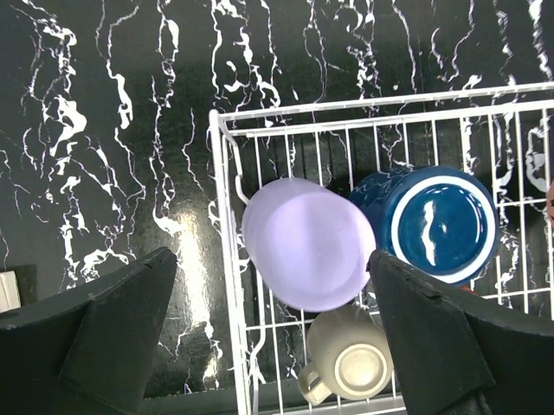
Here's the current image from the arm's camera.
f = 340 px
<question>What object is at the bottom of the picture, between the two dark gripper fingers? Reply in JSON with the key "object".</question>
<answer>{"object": "small beige mug"}</answer>
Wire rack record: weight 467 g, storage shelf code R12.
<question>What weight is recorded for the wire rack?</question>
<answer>The recorded weight of the wire rack is 467 g.</answer>
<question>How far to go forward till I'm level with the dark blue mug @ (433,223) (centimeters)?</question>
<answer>5.4 cm</answer>
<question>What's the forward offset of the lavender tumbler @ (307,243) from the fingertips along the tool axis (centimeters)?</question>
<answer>1.5 cm</answer>
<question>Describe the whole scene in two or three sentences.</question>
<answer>A white wire rack sits on a glossy black surface with jagged white veins. Inside it are a lavender cup, a dark blue cup and a small beige mug with a handle. Two dark gripper fingers reach in from the lower part of the view, and light reflects off the surface to the left of the rack.</answer>
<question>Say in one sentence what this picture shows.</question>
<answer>A gripper is positioned over a white wire rack holding upturned cups on a black, white-veined surface.</answer>
